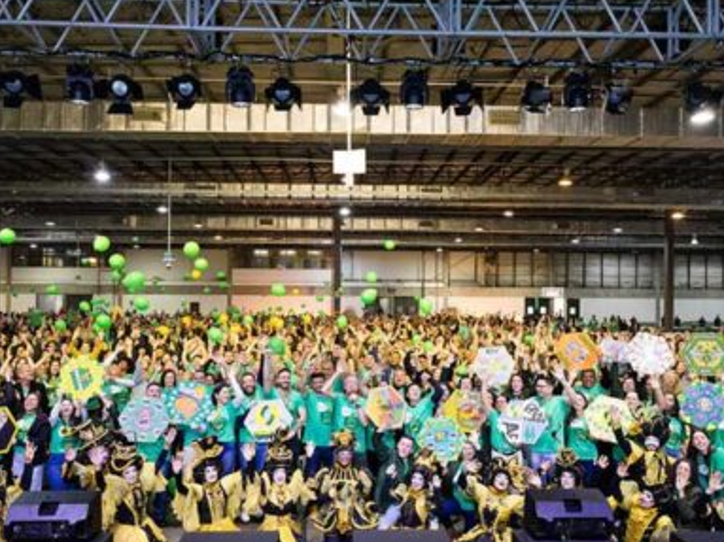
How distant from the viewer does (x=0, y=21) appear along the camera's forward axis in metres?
6.32

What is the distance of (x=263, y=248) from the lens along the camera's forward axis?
3875 cm

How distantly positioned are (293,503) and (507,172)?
14.8 m

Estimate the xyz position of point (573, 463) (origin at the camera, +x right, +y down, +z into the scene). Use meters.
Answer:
(2.16, 1.97, 6.48)

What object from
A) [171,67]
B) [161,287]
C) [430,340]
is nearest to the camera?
[171,67]

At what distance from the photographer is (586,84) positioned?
323 inches

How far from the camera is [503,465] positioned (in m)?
5.66

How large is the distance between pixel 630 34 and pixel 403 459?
5045mm

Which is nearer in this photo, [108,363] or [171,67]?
[108,363]

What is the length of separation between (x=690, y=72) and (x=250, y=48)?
7.12m

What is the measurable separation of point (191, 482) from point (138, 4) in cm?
639

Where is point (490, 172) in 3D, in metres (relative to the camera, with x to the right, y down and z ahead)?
(3.91, -2.98, 19.49)

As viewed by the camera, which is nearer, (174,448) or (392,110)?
(174,448)

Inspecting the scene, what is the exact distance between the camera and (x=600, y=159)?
55.3 ft

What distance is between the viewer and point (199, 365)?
9971 millimetres

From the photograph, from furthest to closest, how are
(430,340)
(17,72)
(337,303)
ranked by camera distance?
(337,303), (430,340), (17,72)

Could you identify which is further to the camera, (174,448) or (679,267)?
(679,267)

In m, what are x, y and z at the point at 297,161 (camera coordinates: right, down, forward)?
(-1.72, -2.92, 17.10)

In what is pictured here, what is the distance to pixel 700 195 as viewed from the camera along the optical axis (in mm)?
19296

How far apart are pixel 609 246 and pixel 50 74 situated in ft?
106

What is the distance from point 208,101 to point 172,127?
1.22 m

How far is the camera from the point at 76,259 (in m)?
39.7

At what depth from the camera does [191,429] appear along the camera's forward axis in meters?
7.29
